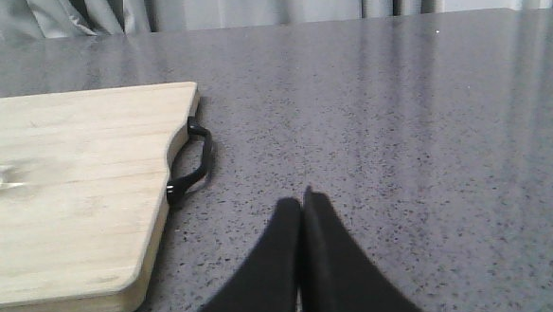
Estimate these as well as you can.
The lateral move that lines the hand up with the black handle at pixel (177, 186) is 7.9 cm to the left.
The black handle at pixel (177, 186) appears at a camera distance of 28.9 cm.
